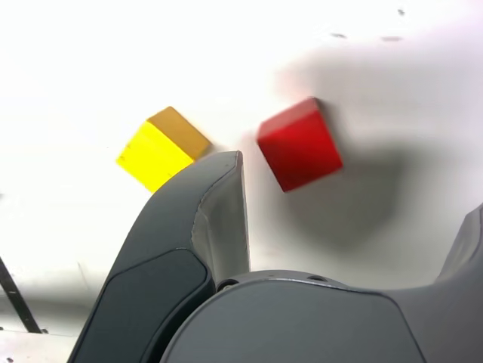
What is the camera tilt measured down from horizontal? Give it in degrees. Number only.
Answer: 63
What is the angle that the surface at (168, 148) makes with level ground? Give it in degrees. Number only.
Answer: 3
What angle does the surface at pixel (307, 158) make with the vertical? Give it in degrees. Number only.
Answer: 87
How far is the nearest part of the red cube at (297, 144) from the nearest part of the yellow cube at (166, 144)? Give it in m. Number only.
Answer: 0.04
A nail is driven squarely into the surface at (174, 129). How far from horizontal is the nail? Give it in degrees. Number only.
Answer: 1
